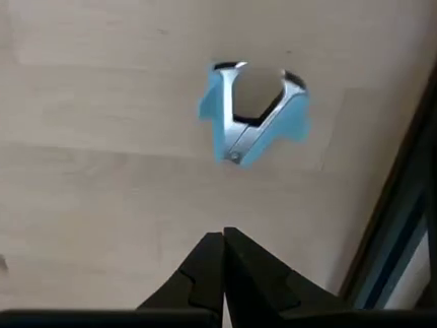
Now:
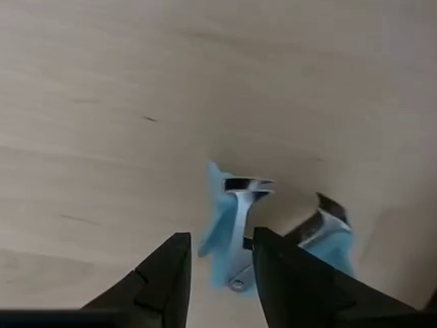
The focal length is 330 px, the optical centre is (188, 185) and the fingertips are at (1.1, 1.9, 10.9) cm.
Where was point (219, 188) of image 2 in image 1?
[210, 72]
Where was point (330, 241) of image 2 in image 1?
[291, 104]
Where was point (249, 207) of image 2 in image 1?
[232, 79]
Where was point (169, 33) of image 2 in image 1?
out of view
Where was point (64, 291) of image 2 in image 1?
[111, 180]
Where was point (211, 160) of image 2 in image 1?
[209, 59]
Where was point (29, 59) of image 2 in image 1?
out of view
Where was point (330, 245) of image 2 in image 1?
[292, 107]
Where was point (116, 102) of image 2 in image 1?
[137, 21]
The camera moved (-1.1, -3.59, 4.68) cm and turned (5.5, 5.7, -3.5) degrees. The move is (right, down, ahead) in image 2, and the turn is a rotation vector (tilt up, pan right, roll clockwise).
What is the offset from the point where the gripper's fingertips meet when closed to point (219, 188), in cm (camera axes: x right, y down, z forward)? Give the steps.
Match in image 1: (210, 72)
Lens distortion: small
Corrected for the turn = (210, 72) rotated by (-5.5, -5.7, 3.5) degrees = (183, 107)
Parallax in y = 107 - 188 = -81 px
Pixels from centre = 107 - 185 = -78 px
Depth = (focal length * move down - pixels from centre * move ahead) / parallax = (330 * (-3.59) - (-78) * 4.68) / (-81) = (-1184.7 - (-365.04)) / (-81) = -819.66 / (-81) = 10.1 cm
Right of the camera = (x - centre x) * depth / focal length = (219 - 188) * 10.1 / 330 = 0.9 cm
Down from the camera = (y - centre y) * depth / focal length = (188 - 185) * 10.1 / 330 = 0.1 cm
From the fingertips = (right, down, depth) - fingertips = (0.9, 0.1, 10.1) - (1.1, 1.9, 10.9) = (-0.2, -1.8, -0.8) cm
Between the fingers? no
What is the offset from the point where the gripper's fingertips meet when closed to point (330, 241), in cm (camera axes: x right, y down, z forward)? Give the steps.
Match in image 1: (291, 104)
Lens distortion: small
Corrected for the turn = (291, 104) rotated by (-5.5, -5.7, 3.5) degrees = (258, 144)
Parallax in y = 144 - 241 = -97 px
Pixels from centre = 144 - 185 = -41 px
Depth = (focal length * move down - pixels from centre * move ahead) / parallax = (330 * (-3.59) - (-41) * 4.68) / (-97) = (-1184.7 - (-191.88)) / (-97) = -992.82 / (-97) = 10.2 cm
Right of the camera = (x - centre x) * depth / focal length = (330 - 188) * 10.2 / 330 = 4.4 cm
Down from the camera = (y - centre y) * depth / focal length = (241 - 185) * 10.2 / 330 = 1.7 cm
From the fingertips = (right, down, depth) - fingertips = (4.4, 1.7, 10.2) - (1.1, 1.9, 10.9) = (3.3, -0.2, -0.7) cm
Between the fingers? maybe
